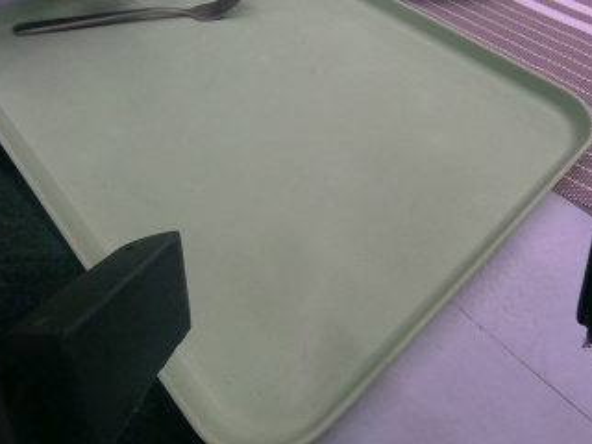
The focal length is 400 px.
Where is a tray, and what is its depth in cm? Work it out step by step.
Position in the image: (306, 130)
Edges: (86, 265), (441, 26)
Apparent size = √((441 - 86)² + (265 - 26)²) = 428 px
Physical size ≈ 26.6 cm
Distance from the camera = focal length · physical size / apparent size = 400 · 26.6 / 428 = 24.9 cm
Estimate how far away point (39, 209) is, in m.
0.233
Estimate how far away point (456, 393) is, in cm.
16.7
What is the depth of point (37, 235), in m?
0.201
